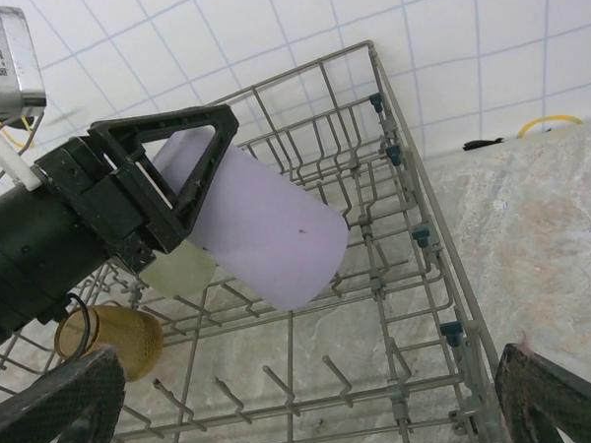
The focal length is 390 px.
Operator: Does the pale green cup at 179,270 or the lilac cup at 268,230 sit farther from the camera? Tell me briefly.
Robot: My answer is the pale green cup.
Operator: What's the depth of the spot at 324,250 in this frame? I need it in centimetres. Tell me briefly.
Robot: 25 cm from the camera.
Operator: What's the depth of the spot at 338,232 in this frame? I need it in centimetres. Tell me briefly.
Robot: Somewhere near 26 cm.
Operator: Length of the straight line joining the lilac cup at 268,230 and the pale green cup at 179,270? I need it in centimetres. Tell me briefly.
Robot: I'd say 21 cm.
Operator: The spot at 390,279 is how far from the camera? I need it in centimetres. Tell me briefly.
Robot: Roughly 36 cm from the viewpoint.
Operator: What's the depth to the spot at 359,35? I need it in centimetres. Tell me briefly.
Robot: About 44 cm.
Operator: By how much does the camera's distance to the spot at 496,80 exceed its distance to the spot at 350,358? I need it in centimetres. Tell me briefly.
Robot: The spot at 496,80 is farther by 9 cm.
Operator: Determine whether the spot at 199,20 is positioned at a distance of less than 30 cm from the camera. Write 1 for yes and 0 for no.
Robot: 0
